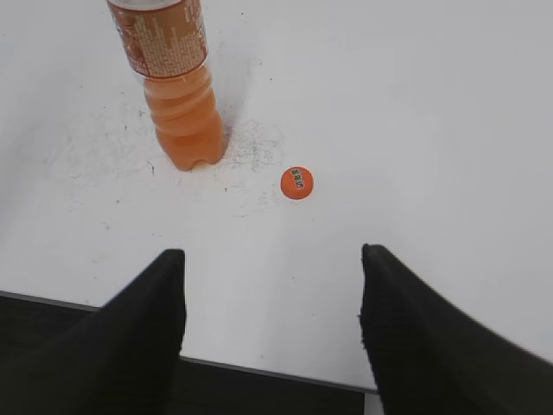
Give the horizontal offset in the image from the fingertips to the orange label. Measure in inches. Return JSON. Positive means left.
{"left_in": 2.6}
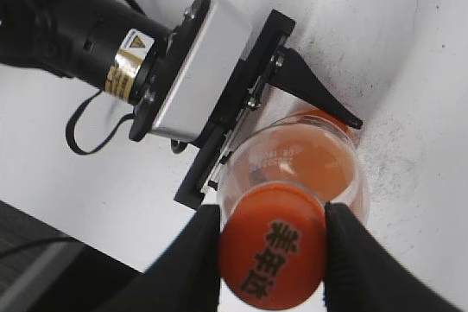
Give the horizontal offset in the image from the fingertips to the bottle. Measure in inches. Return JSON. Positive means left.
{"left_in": -0.3}
